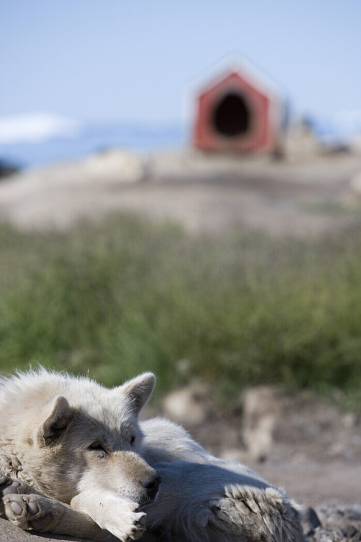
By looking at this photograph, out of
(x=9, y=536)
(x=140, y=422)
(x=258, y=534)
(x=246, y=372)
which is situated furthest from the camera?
(x=246, y=372)

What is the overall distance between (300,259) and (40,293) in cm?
530

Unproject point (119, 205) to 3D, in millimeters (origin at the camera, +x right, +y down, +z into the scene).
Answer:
(-1988, -2131, 20229)

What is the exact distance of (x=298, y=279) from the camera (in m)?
10.8

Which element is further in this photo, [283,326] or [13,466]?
[283,326]

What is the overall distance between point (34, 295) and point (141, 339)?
214 cm

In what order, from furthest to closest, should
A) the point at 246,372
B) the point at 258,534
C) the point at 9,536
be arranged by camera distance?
the point at 246,372 > the point at 258,534 > the point at 9,536

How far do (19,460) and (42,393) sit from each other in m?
0.38

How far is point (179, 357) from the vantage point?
913cm

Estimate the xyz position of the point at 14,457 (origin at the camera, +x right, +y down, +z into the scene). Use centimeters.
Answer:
(-82, 92, 307)

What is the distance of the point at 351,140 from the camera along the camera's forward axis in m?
44.7

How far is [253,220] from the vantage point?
19.0m

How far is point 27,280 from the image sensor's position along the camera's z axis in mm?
10352

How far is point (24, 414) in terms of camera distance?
10.4 ft

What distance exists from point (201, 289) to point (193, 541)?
695 cm

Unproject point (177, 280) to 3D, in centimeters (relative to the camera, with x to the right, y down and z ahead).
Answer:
(-4, 15, 1051)

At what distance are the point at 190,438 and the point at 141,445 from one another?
75 centimetres

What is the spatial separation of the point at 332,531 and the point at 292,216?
15931 mm

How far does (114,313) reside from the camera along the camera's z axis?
33.6ft

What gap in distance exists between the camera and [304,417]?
27.9 ft

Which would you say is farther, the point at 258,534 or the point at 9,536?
the point at 258,534

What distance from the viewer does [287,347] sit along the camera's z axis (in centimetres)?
886

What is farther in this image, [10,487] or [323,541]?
[323,541]
